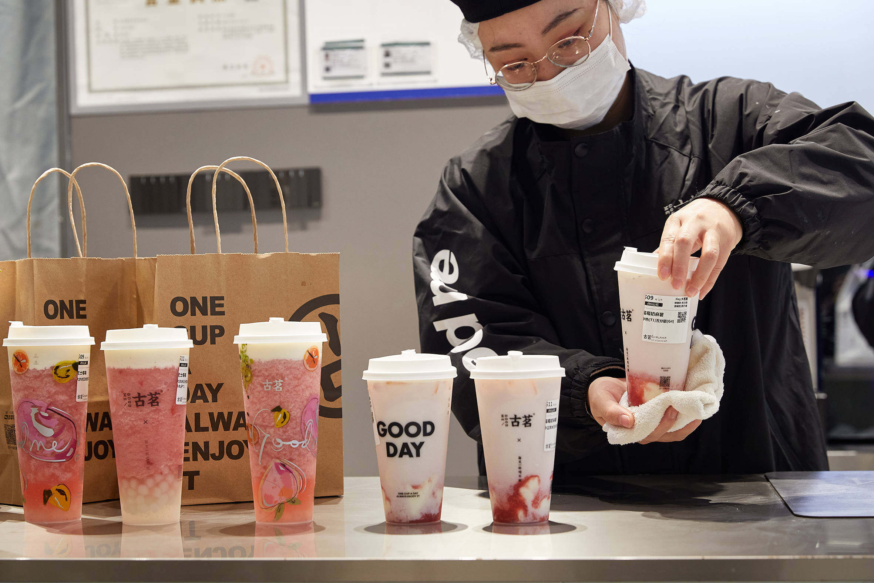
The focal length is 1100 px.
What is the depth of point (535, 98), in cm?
147.8
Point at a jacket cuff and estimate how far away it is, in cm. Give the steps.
Pixel: (739, 210)
Edge pixels: (713, 183), (760, 245)
Size in the image = √((760 − 713)² + (245 − 183)²) = 78 px
Real size ≈ 8.4 cm
Distance = focal length × real size / size in the image = 1100 × 8.4 / 78 = 118.5 cm
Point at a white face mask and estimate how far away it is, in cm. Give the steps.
Pixel: (576, 91)
Edge pixels: (517, 116), (628, 64)
Size in the image = √((628 − 517)² + (116 − 64)²) = 123 px
Real size ≈ 16.5 cm
Distance = focal length × real size / size in the image = 1100 × 16.5 / 123 = 147.6 cm
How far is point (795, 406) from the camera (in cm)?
148.7
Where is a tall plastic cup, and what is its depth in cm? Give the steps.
Pixel: (282, 414)
Edge pixels: (279, 318), (286, 523)
Size in the image = √((286 − 279)² + (523 − 318)²) = 205 px
Real size ≈ 20.5 cm
Distance = focal length × real size / size in the image = 1100 × 20.5 / 205 = 110.0 cm
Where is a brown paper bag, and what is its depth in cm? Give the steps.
Pixel: (217, 356)
Edge pixels: (243, 500), (245, 159)
Size in the image = √((245 − 243)² + (500 − 159)²) = 341 px
Real size ≈ 38.9 cm
Distance = focal length × real size / size in the image = 1100 × 38.9 / 341 = 125.5 cm
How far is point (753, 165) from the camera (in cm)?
121.2
